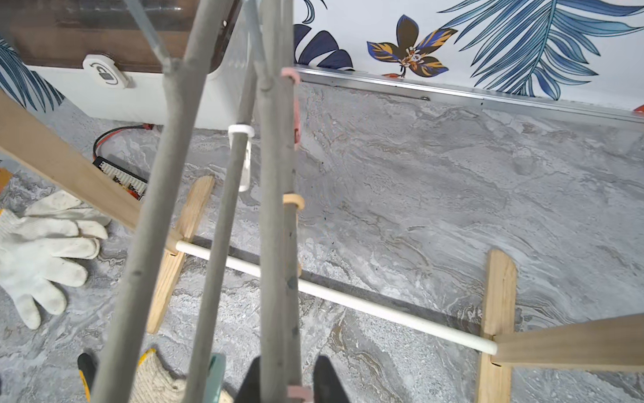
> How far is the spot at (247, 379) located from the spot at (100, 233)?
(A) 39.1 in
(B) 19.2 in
(B) 19.2 in
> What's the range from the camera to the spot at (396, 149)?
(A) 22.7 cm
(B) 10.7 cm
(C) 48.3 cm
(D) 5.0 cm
(C) 48.3 cm
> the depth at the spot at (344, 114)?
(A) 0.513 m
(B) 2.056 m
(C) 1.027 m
(A) 0.513 m
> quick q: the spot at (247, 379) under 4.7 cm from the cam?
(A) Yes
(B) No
(B) No
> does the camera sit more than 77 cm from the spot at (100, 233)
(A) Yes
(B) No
(B) No
